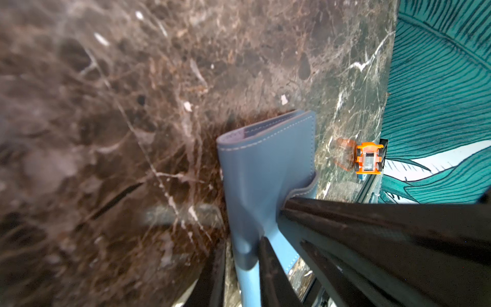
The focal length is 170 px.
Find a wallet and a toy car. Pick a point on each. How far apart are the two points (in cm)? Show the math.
Wallet: at (258, 191), depth: about 8.3 cm
Toy car: at (369, 159), depth: about 24.0 cm
Offset across the image: about 17.2 cm
Depth offset = 24.0 - 8.3 = 15.7 cm
Total distance = sqrt(offset across the image^2 + depth offset^2) = sqrt(17.2^2 + 15.7^2) = 23.3 cm
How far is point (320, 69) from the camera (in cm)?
13.7
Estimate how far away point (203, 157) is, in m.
0.079
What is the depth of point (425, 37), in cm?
31.3
